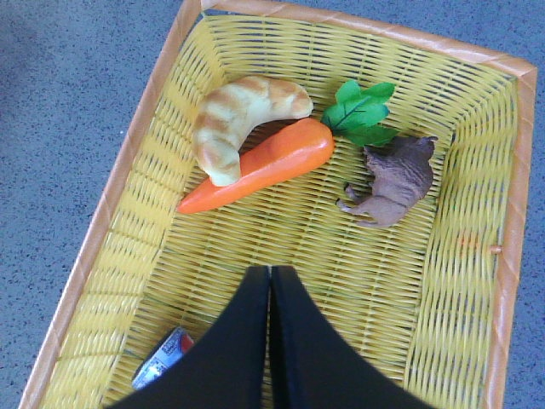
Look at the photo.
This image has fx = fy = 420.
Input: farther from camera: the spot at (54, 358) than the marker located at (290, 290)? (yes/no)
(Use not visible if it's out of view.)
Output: not visible
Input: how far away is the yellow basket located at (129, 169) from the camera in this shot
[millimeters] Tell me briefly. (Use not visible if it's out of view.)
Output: Around 307 millimetres.
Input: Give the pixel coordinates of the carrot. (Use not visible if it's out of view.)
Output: (265, 166)
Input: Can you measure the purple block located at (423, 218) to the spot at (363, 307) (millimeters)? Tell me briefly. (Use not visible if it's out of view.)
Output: not visible
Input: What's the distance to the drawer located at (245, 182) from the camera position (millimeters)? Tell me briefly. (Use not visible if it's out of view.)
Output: not visible
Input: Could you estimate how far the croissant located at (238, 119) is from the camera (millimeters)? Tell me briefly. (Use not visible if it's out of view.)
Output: The croissant located at (238, 119) sits about 333 millimetres away.
